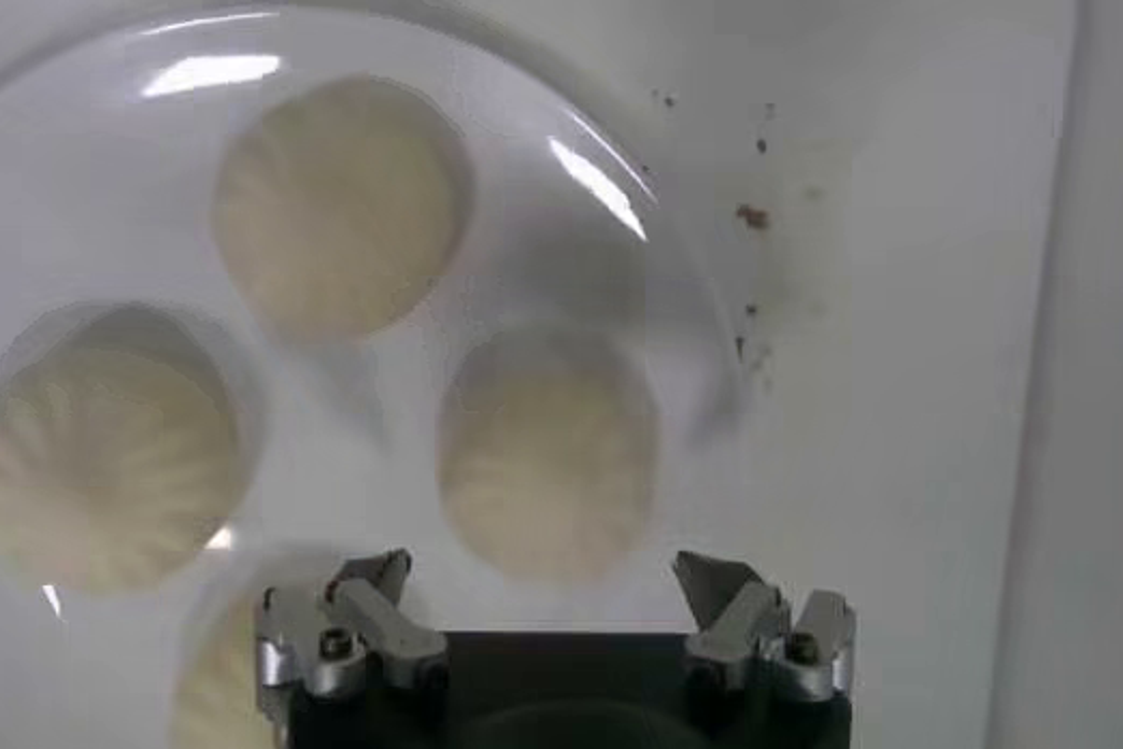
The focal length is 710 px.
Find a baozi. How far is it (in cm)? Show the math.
Pixel: (547, 446)
Opposite edges: (540, 581), (555, 332)
Apparent size = sqrt((555 - 540)^2 + (581 - 332)^2) = 249 px
Actual size: about 9.8 cm
Depth = focal length * actual size / apparent size = 710 * 9.8 / 249 = 27.9 cm
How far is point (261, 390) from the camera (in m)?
0.255
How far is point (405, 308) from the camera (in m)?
0.260
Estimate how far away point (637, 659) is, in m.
0.158
